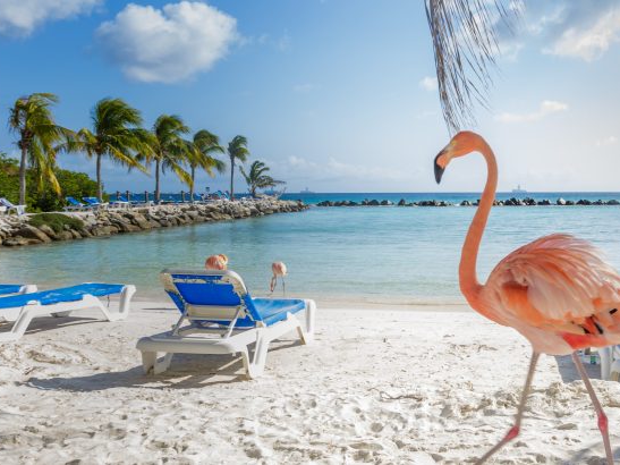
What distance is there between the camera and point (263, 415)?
12.1 feet

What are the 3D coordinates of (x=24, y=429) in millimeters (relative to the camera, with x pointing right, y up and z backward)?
(-1836, -1268, -3490)

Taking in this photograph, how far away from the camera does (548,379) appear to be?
441cm

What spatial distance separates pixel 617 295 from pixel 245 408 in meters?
2.79

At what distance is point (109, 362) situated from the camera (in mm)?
5414

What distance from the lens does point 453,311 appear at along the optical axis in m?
8.56

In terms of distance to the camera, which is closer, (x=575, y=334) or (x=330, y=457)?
(x=575, y=334)

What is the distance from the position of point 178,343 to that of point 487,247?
17191 millimetres

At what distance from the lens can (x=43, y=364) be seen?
523cm

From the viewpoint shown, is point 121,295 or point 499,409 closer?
point 499,409

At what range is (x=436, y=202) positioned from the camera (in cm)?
7691

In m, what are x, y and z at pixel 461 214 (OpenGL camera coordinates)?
(14.82, 1.71, -50.14)

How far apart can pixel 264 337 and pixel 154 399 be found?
3.94 ft

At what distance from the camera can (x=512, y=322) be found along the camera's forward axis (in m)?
2.04

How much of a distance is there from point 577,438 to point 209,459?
85.9 inches

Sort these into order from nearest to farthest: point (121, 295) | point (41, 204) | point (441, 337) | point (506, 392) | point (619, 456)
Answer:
point (619, 456) < point (506, 392) < point (441, 337) < point (121, 295) < point (41, 204)

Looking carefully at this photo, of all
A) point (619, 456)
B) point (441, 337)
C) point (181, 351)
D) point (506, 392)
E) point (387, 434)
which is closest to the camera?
point (619, 456)

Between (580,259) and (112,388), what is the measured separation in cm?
395

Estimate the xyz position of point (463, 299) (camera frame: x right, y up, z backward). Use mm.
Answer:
(2927, -1290, -9829)

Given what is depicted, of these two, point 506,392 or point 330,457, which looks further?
point 506,392

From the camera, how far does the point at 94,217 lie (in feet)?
87.8

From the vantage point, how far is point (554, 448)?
293 cm

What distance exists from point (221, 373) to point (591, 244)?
385cm
